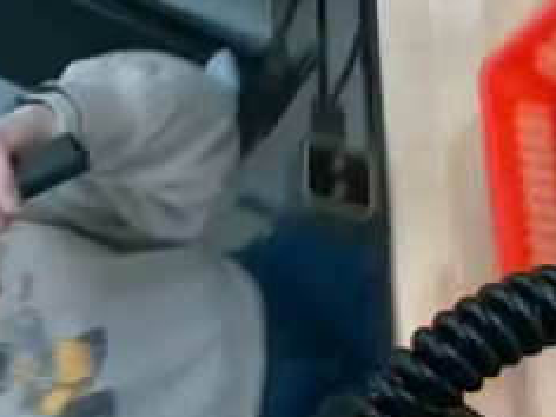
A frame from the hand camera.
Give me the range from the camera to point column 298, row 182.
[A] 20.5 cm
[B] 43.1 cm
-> B
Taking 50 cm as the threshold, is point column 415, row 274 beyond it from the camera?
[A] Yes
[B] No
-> B
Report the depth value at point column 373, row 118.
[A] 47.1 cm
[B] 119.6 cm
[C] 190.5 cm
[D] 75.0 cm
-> A
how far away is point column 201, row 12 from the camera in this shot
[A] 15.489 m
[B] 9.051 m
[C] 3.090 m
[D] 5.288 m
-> C
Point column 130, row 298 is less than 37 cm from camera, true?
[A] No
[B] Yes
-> A
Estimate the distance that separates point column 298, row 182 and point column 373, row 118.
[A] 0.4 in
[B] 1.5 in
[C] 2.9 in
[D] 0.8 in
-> C
